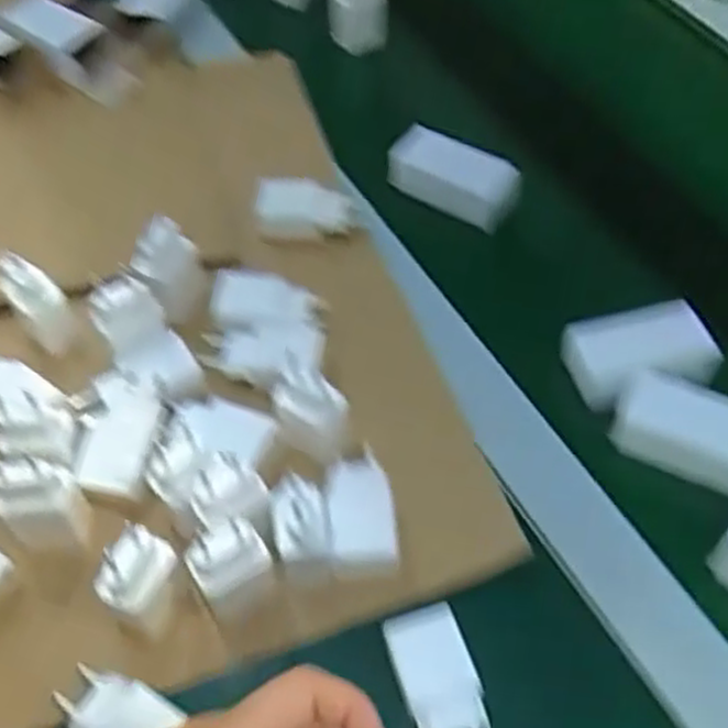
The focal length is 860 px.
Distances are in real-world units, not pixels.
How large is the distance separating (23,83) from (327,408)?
1.488 feet

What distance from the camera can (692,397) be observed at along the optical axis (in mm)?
532

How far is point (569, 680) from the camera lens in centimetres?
44.0

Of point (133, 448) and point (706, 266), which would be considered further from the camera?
point (706, 266)

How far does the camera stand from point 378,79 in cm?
84.3

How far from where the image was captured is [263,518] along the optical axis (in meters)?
0.458

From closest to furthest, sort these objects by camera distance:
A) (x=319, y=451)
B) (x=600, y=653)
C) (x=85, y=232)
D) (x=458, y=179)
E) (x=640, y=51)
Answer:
(x=600, y=653), (x=319, y=451), (x=458, y=179), (x=85, y=232), (x=640, y=51)

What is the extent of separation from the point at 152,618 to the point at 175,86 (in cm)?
49.8

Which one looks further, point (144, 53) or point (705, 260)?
point (144, 53)

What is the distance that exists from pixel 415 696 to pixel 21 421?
0.263 meters

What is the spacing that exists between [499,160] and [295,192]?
0.159 meters

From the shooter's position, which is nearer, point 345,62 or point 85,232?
point 85,232

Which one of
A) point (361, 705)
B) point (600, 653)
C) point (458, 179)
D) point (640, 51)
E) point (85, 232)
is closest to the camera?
point (361, 705)

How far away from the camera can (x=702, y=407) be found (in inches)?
20.70

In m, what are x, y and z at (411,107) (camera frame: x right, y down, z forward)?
(0.047, -0.246, 0.844)

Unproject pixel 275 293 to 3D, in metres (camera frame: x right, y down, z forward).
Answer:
(-0.061, -0.048, 0.600)

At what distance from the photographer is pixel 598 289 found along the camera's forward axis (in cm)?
76.9

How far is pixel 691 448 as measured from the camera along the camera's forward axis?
517mm

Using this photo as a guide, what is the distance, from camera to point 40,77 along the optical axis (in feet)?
2.500

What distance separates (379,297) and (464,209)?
0.115 m

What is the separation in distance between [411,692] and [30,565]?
9.05 inches

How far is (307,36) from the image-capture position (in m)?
0.854

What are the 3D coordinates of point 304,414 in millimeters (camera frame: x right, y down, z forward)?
(-35, 30, 508)
